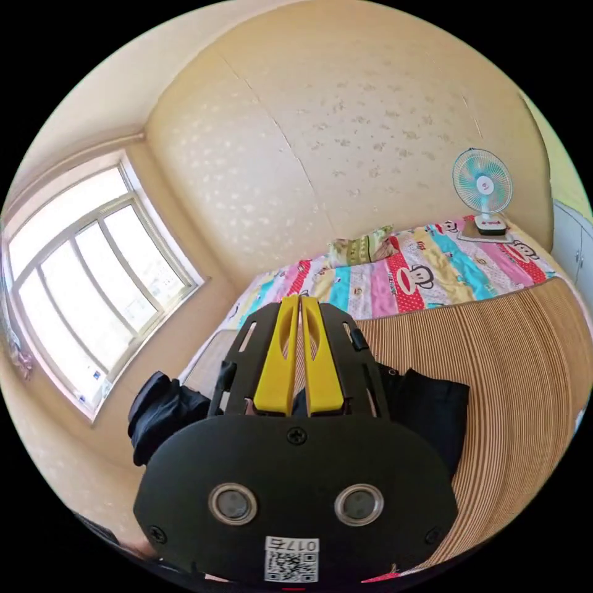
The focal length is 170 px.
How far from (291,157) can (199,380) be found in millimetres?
1432

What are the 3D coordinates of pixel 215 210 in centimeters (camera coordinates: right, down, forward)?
(-70.0, -81.4, 128.8)

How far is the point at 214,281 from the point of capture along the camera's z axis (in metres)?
1.617

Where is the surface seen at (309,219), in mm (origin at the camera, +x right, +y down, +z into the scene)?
(92, -586, 1122)

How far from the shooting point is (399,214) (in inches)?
34.71

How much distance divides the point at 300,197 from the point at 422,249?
0.820 metres

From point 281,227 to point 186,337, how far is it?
1.217 m

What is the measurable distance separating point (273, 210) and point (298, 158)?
41.8 centimetres

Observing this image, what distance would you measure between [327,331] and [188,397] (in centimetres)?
65.8

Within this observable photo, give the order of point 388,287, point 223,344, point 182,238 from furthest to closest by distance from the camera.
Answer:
point 182,238 → point 223,344 → point 388,287

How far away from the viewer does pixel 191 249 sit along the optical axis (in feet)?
4.751

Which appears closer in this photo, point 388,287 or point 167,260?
point 388,287

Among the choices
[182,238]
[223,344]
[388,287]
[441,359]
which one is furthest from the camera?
[182,238]

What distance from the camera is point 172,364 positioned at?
46.15 inches

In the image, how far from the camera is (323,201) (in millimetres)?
1006

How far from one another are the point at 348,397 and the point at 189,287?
72.75 inches

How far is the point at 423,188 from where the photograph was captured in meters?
0.716

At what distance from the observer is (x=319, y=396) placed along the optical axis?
0.203ft

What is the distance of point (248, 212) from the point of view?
1.226 metres

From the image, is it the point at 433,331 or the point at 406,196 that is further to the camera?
the point at 406,196

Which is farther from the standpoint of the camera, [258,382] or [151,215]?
[151,215]

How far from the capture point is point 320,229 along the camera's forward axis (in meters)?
1.142

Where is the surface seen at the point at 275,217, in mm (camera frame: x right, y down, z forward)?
(-150, -642, 1185)
